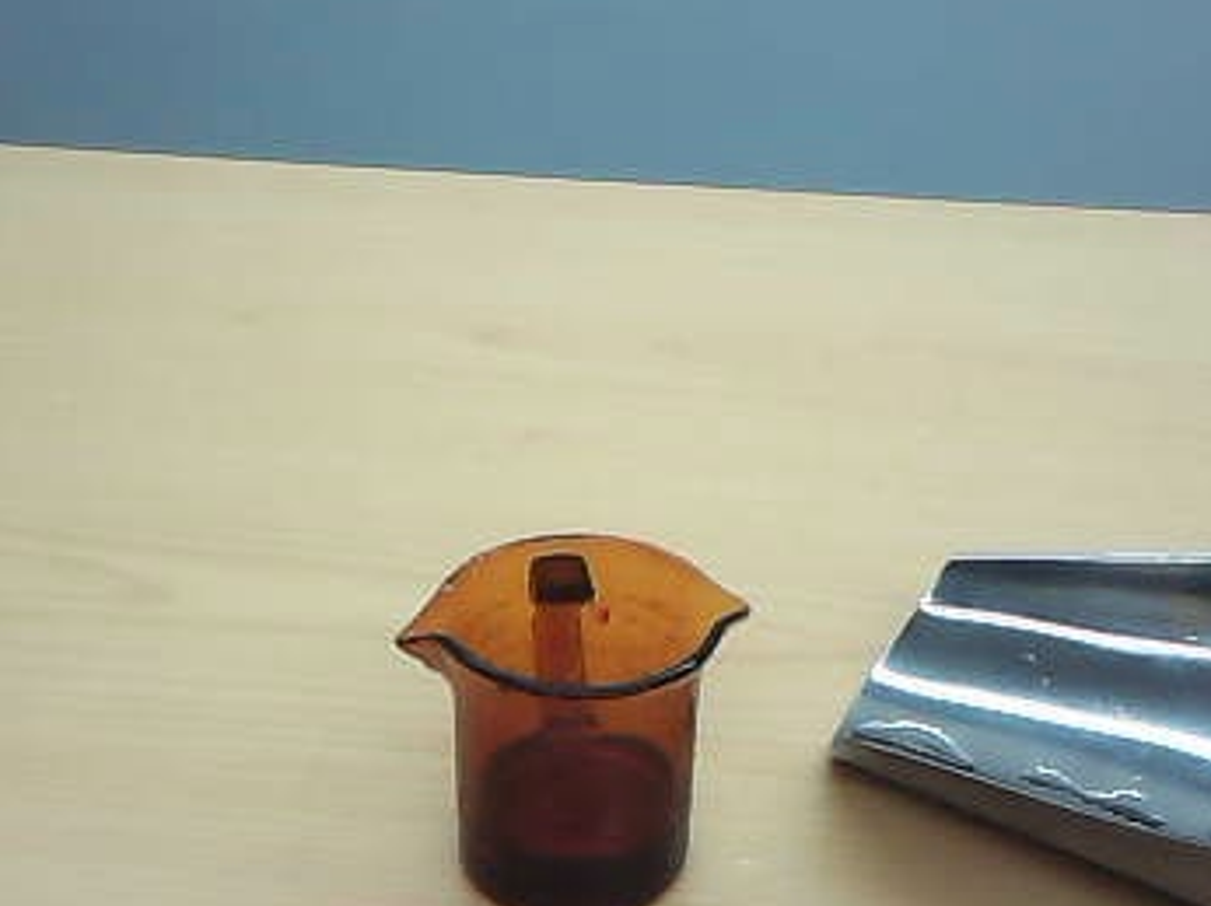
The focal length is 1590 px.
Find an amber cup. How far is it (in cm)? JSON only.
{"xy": [575, 641], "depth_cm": 35.2}
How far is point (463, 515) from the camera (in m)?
0.475
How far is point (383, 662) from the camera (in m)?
0.406
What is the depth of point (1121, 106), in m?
1.799
